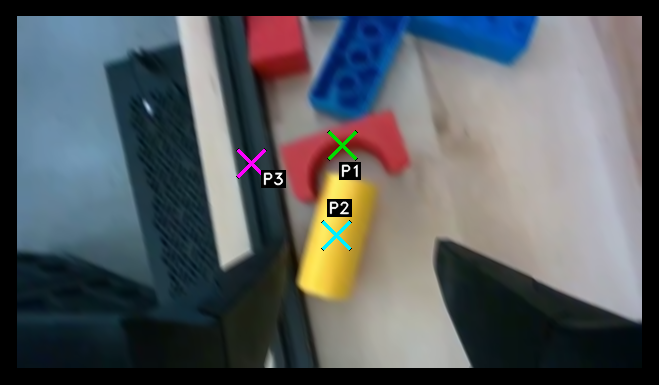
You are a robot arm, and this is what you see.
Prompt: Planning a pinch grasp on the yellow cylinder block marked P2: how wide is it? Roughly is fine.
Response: 3 cm

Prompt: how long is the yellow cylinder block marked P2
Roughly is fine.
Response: 6 cm

